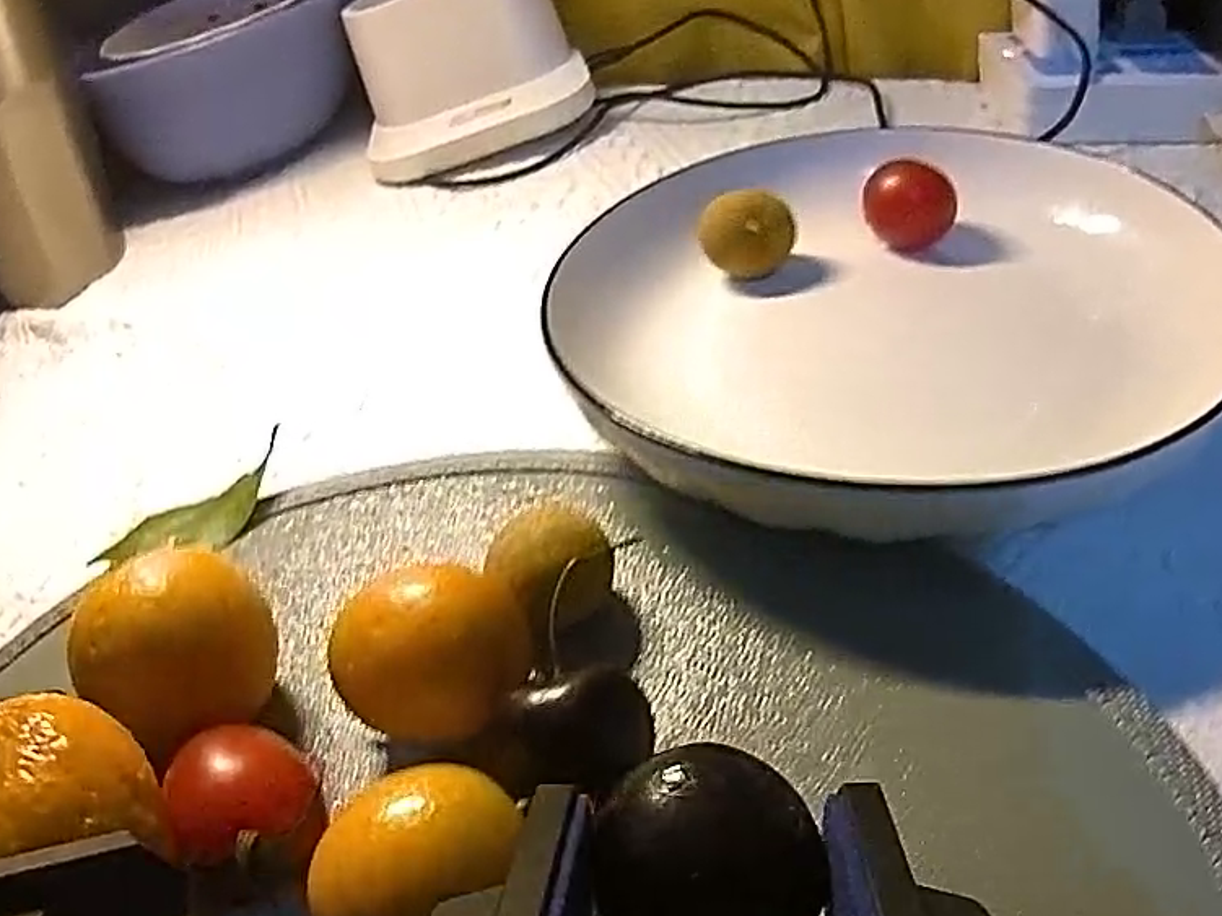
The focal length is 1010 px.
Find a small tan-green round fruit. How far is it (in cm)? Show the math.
Location: (550, 553)
Opposite edges: (516, 514), (591, 613)
Span in the image = √((591 - 516)² + (613 - 514)²) = 124 px
Real span ≈ 2.4 cm
Depth = focal length · real span / span in the image = 1010 · 2.4 / 124 = 19.5 cm
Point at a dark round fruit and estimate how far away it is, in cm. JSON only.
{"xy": [703, 848], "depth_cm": 10.9}
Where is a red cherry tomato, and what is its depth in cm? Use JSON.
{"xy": [243, 789], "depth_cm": 15.4}
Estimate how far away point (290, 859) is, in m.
0.162
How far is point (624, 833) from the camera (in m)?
0.112
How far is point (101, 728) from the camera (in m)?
0.130
